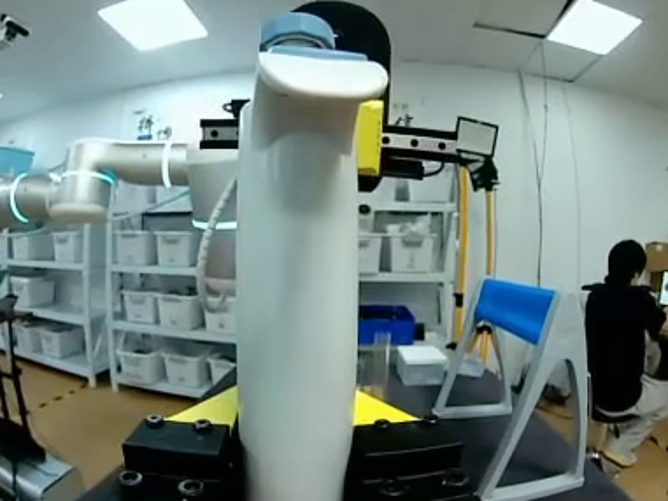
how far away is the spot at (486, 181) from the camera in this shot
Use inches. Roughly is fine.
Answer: 86 in
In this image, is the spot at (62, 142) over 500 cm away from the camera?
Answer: nope
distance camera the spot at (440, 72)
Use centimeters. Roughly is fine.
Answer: 270 cm
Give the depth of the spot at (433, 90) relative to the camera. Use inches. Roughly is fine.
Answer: 106 in
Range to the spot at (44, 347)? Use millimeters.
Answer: 2396 mm
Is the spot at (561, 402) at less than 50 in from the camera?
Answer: nope
